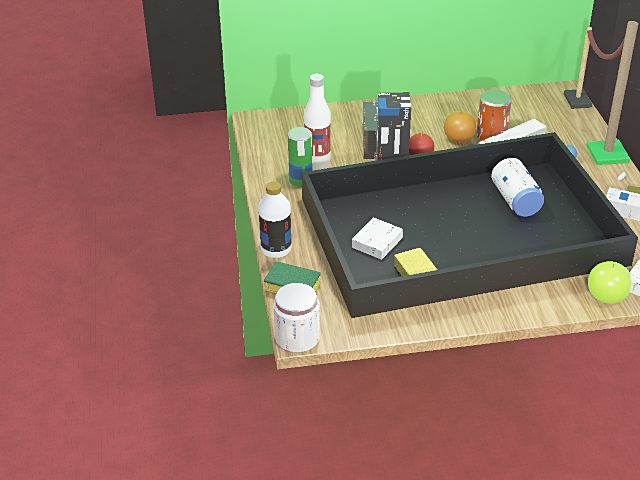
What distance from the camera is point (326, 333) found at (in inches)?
80.70

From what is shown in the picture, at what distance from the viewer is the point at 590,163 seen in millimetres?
2483

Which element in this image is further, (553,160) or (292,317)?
(553,160)

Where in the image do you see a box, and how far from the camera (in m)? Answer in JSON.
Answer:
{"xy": [393, 125], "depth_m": 2.350}

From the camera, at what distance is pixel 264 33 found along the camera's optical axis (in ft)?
8.360

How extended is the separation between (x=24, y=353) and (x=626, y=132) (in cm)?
204.8

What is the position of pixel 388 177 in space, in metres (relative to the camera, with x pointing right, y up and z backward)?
(0.154, 0.140, -2.392)

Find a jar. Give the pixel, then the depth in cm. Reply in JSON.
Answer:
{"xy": [517, 187], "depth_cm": 229.1}

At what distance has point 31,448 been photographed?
2.945 m

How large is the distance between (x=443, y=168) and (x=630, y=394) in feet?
3.582

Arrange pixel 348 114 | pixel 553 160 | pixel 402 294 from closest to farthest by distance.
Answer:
pixel 402 294, pixel 553 160, pixel 348 114

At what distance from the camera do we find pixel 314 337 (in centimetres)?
200.1

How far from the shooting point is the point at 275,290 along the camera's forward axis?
2134 millimetres

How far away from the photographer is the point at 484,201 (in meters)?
2.367

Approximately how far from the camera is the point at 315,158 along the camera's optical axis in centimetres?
244.8

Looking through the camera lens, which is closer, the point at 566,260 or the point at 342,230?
the point at 566,260

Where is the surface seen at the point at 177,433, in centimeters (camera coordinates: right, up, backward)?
(-39.8, -54.1, -298.2)

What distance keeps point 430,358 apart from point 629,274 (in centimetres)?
118.9

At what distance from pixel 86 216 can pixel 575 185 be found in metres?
1.967
